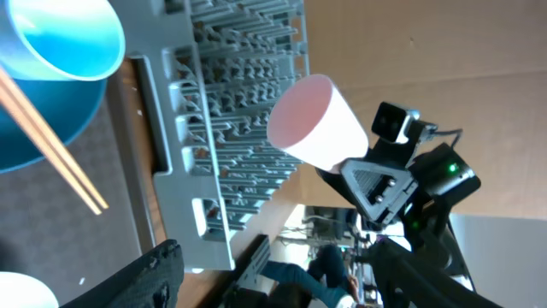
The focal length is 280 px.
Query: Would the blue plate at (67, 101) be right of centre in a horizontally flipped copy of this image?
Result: yes
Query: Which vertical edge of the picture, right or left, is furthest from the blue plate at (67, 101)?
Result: right
